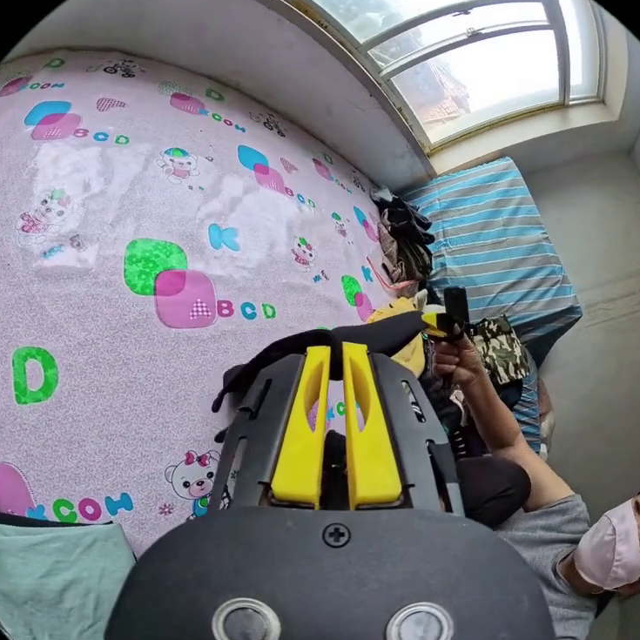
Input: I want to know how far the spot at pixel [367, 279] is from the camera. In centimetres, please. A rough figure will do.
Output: 98 centimetres.
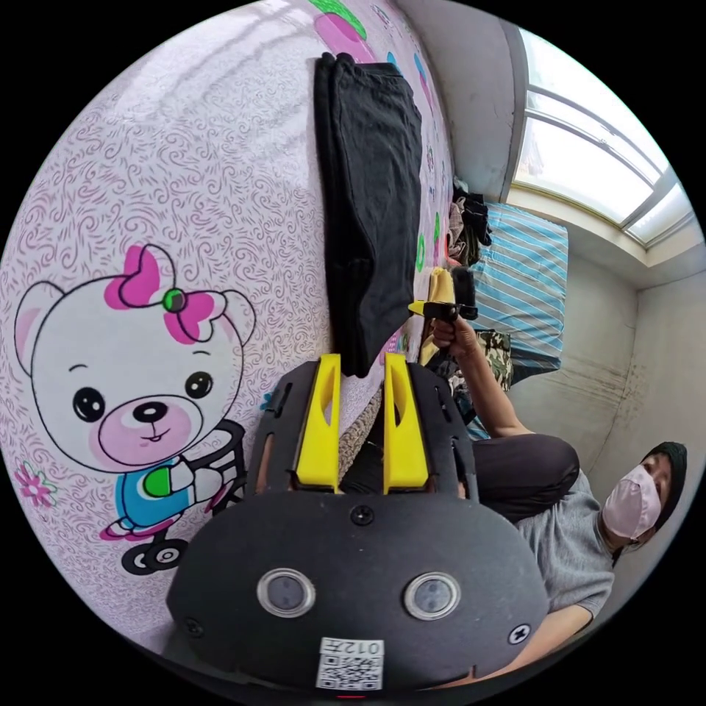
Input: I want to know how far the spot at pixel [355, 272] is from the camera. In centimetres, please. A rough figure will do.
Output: 13 centimetres.
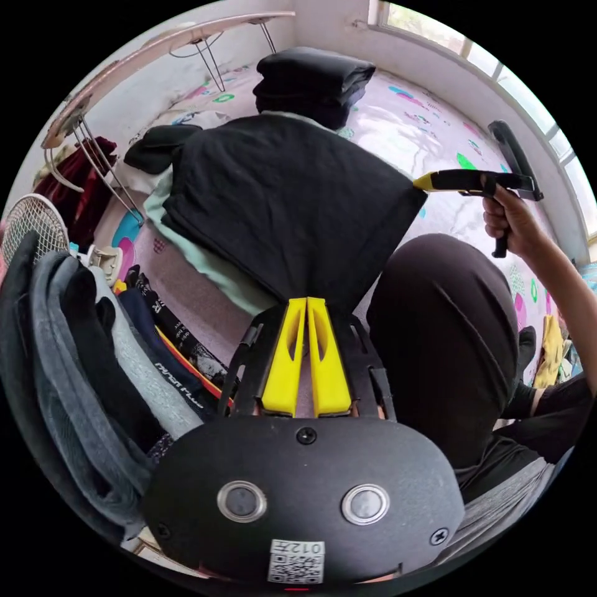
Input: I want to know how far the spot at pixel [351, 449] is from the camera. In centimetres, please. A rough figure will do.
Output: 4 centimetres.
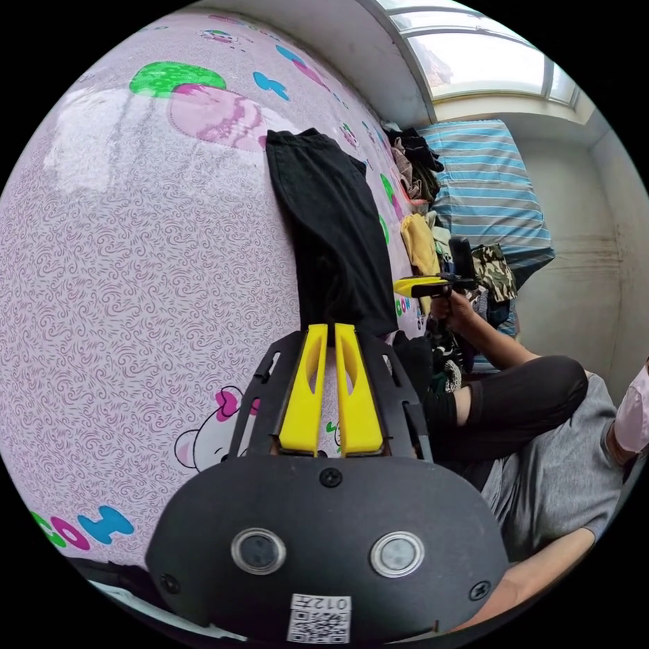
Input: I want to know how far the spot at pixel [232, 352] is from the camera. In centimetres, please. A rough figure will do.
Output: 13 centimetres.
